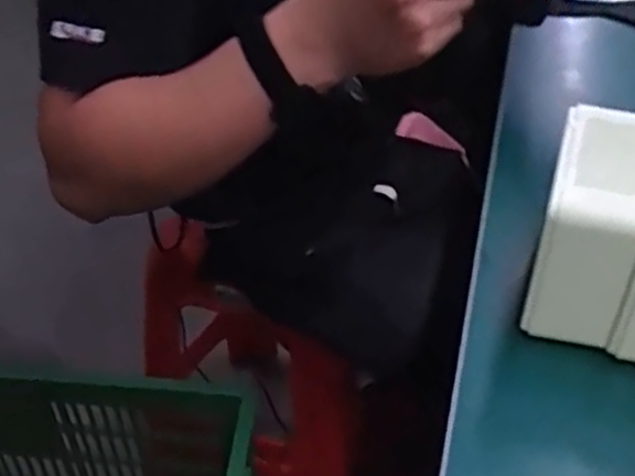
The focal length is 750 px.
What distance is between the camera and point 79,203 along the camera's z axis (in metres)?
0.609

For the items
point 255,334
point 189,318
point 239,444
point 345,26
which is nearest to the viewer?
point 345,26

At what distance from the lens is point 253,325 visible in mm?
1379

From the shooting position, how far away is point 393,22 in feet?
1.572

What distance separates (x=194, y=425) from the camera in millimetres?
936

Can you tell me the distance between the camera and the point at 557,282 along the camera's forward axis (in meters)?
0.469

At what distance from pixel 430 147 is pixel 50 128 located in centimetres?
50.0

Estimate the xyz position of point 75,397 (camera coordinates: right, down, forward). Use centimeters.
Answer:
(-30.6, 20.1, 92.9)

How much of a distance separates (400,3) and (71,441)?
774mm

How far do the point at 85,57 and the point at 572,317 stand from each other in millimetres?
456

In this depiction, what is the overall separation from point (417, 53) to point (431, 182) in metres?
0.442

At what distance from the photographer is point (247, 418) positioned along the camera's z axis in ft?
2.852

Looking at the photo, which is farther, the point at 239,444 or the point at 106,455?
the point at 106,455

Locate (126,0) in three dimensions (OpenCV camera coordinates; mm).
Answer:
(-158, -194, 634)

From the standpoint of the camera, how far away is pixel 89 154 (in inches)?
22.42

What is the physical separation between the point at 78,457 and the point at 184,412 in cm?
21.9

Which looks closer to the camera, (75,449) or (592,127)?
(592,127)

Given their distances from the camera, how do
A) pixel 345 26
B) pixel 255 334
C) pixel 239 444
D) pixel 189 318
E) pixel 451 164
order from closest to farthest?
pixel 345 26 → pixel 239 444 → pixel 451 164 → pixel 189 318 → pixel 255 334

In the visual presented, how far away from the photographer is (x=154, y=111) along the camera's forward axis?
551mm

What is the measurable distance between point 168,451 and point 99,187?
0.504 m

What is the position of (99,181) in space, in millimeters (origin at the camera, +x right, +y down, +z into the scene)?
(-169, -44, 585)

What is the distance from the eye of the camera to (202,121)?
561 millimetres

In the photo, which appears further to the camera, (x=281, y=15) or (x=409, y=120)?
(x=409, y=120)
